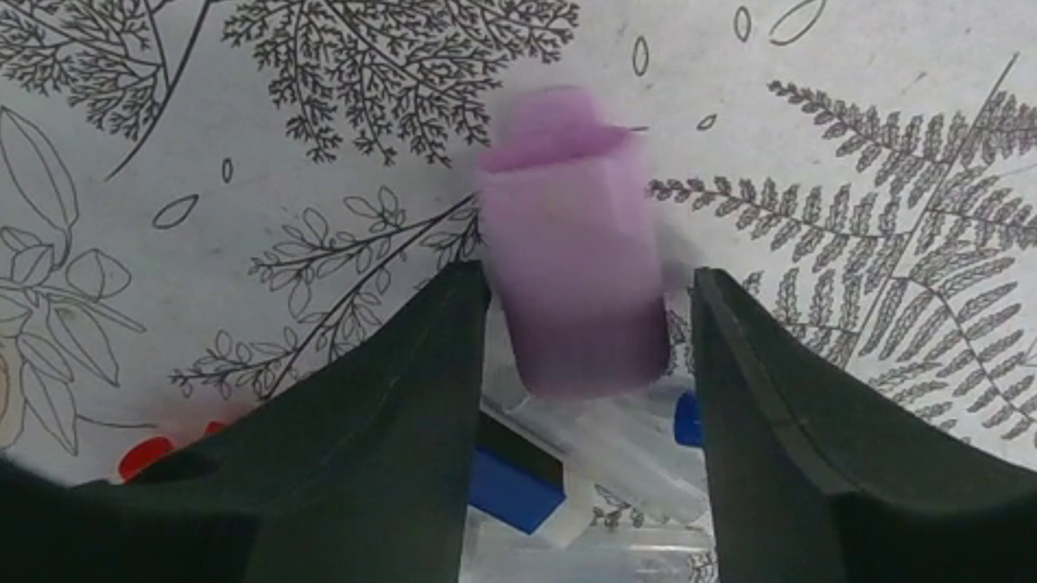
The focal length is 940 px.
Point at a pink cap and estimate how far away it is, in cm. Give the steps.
Pixel: (566, 252)
Endpoints: (550, 88), (594, 395)
Span in pixels = √((594 − 550)² + (395 − 88)²) = 310 px
True span ≈ 4.8 cm
Distance = focal length × true span / span in pixels = 940 × 4.8 / 310 = 14.6 cm
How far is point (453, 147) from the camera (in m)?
0.142
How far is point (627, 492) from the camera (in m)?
0.172
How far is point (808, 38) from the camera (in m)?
0.138
